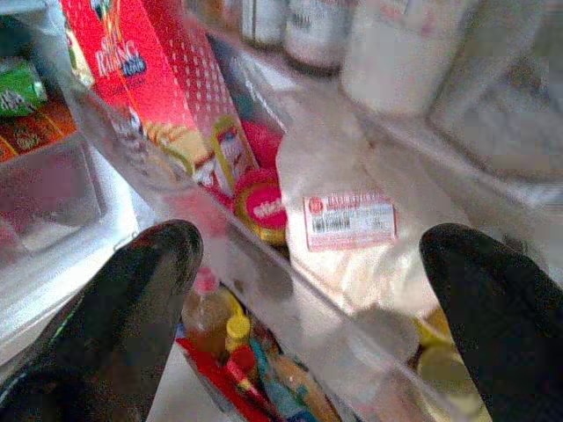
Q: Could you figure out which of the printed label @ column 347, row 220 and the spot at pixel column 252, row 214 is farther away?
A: spot at pixel column 252, row 214
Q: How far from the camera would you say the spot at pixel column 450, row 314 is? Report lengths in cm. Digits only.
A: 8.8
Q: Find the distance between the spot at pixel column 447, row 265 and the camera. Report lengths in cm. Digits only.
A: 8.7
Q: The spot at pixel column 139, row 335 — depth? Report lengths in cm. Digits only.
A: 6.5
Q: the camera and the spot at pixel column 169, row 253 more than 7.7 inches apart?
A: No.
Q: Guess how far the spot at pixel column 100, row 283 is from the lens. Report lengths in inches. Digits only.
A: 2.6
